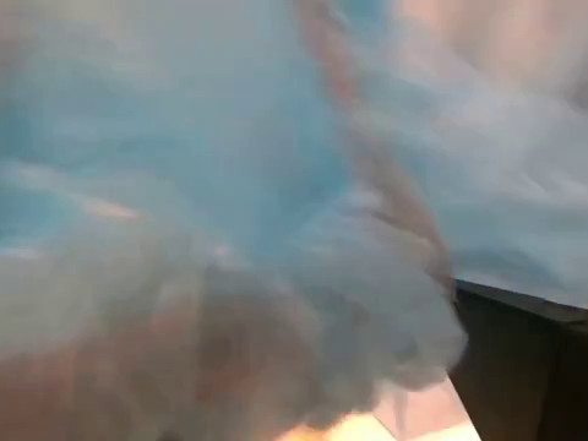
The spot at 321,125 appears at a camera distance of 6.2 in.
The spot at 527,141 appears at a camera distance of 6.0 in.
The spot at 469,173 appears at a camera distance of 6.1 in.
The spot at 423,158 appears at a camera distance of 6.1 in.
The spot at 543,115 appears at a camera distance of 6.1 in.
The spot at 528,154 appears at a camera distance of 6.0 in.
